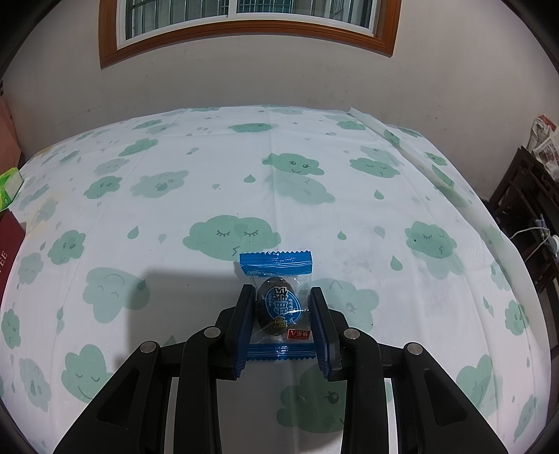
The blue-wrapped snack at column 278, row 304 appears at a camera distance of 10.4 centimeters.
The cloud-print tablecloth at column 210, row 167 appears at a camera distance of 21.8 centimeters.
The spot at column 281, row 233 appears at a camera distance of 16.4 centimeters.
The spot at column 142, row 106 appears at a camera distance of 83.3 centimeters.
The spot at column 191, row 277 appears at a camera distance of 13.4 centimeters.
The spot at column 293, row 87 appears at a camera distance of 83.6 centimeters.
